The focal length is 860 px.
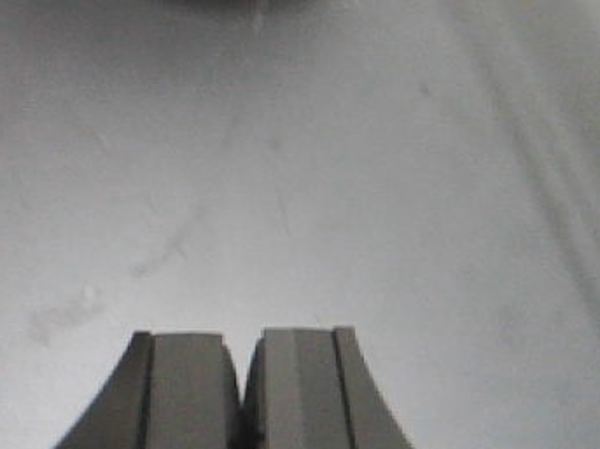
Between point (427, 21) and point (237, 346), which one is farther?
point (427, 21)

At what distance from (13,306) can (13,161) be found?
50 mm

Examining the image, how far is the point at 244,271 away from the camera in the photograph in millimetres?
328

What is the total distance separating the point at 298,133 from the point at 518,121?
136mm

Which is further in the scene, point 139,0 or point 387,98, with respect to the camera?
point 387,98

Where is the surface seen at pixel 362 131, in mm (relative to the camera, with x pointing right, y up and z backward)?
(28, 41, -381)

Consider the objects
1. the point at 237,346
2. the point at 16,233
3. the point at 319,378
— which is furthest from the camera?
the point at 237,346

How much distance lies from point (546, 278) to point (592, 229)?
0.152 ft

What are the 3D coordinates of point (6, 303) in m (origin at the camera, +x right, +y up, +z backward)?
(-0.094, -0.025, -0.274)

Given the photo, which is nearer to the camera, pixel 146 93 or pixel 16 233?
pixel 16 233

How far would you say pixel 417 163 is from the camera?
0.394 meters

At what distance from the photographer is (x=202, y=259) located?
0.320 metres

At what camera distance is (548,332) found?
409 millimetres

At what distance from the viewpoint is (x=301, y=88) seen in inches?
14.51

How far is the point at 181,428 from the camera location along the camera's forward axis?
9.9 cm

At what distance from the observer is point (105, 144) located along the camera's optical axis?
0.310m

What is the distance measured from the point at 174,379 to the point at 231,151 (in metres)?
0.236

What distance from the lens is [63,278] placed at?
288 millimetres

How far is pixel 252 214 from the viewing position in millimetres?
337

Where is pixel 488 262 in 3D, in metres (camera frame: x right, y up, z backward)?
(0.085, -0.017, -0.401)

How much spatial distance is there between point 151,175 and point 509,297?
0.179m

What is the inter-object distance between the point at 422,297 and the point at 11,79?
190mm

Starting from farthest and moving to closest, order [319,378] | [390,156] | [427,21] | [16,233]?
[427,21] > [390,156] > [16,233] > [319,378]
